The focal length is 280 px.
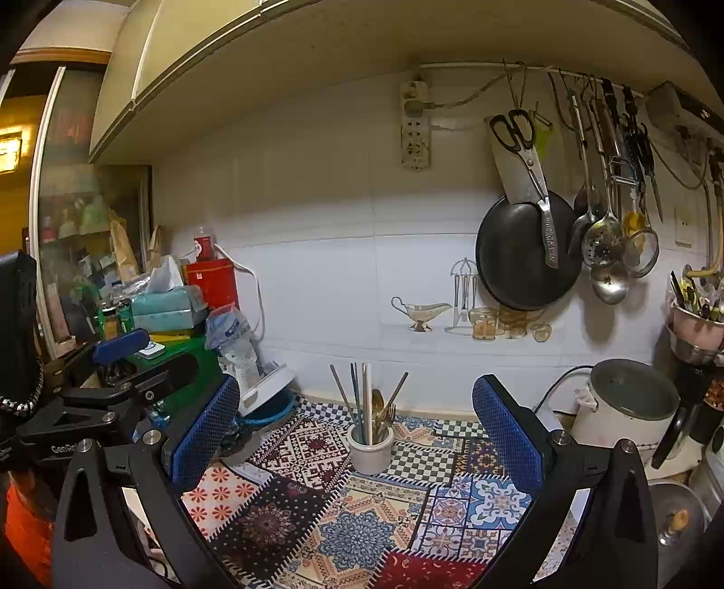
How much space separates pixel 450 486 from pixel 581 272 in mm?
517

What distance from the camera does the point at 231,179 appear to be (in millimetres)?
686

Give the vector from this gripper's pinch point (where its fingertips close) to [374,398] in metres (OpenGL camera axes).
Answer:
(0.043, -0.170, -0.431)

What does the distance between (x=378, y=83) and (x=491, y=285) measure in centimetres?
50.2

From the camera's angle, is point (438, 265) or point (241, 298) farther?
point (241, 298)

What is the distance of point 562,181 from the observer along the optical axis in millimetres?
409

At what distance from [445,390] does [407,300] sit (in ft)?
0.791

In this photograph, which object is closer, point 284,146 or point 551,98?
point 551,98

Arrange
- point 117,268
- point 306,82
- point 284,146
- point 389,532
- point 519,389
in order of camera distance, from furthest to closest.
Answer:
point 117,268 → point 284,146 → point 519,389 → point 306,82 → point 389,532

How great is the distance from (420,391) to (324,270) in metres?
0.375

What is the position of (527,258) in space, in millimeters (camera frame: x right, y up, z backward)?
(308, 72, -424)

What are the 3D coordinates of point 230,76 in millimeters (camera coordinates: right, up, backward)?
(-254, 457, -394)

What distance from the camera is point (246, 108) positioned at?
1.889 ft

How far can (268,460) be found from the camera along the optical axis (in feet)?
1.783

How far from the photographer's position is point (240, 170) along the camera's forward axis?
66.7 centimetres

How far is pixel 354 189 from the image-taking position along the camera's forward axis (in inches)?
22.83

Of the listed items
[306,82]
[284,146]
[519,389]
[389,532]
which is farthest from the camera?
[284,146]

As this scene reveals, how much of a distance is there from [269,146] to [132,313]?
1.900ft

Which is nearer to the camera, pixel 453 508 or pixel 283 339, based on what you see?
pixel 453 508

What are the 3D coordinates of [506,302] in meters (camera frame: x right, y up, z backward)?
(0.298, -0.006, -0.488)

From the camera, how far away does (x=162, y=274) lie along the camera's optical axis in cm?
60.8

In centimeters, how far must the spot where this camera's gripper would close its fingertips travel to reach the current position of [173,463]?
8.9

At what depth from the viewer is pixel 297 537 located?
1.137 feet

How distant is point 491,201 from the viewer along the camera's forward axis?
1.597 feet

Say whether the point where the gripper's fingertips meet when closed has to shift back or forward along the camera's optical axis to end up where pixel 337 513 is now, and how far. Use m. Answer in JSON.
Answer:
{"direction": "forward", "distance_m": 0.275}

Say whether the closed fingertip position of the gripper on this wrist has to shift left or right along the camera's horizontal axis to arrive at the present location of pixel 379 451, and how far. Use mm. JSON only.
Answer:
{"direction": "right", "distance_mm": 48}

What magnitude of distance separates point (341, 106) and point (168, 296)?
0.624 meters
